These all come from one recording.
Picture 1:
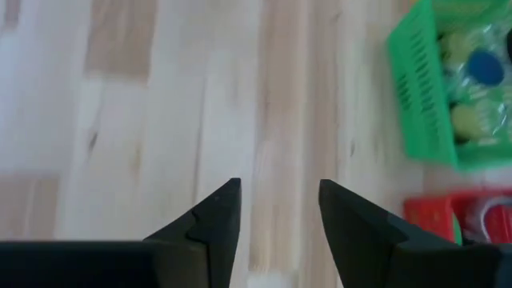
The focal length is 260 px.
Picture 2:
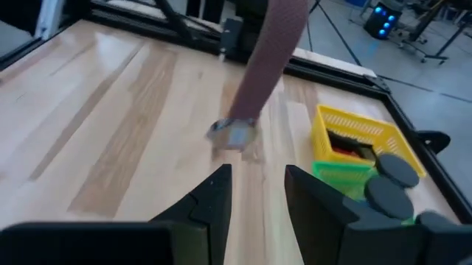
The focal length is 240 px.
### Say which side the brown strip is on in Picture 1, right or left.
left

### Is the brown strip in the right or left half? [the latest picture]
left

